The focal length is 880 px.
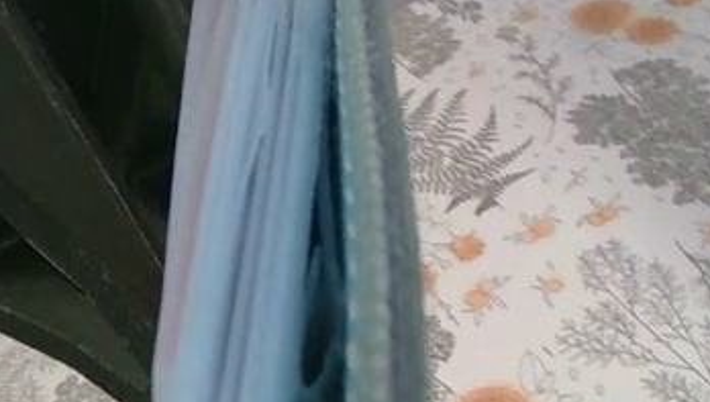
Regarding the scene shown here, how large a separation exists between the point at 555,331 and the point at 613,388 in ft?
0.145

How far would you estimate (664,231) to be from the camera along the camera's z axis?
50.0cm

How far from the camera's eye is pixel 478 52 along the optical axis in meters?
0.649

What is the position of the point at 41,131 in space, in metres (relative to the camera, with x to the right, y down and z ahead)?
(-0.042, -0.009, 0.114)

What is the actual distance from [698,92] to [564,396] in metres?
0.229

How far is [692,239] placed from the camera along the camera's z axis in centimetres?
49.2

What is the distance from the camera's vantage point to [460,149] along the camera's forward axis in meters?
0.586

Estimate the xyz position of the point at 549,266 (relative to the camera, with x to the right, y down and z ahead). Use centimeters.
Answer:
(10.8, 3.7, 50.4)

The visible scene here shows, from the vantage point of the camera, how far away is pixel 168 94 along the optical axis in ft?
0.430

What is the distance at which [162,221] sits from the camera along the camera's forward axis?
12.1 centimetres

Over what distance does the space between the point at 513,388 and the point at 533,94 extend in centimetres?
22.5

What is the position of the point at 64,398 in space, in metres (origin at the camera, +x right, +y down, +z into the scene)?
(-0.181, 0.123, 0.526)

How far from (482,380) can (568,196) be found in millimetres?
133

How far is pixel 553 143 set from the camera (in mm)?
568

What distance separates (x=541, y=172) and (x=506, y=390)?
155 millimetres

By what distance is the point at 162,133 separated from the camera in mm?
135

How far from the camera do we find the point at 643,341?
456 mm
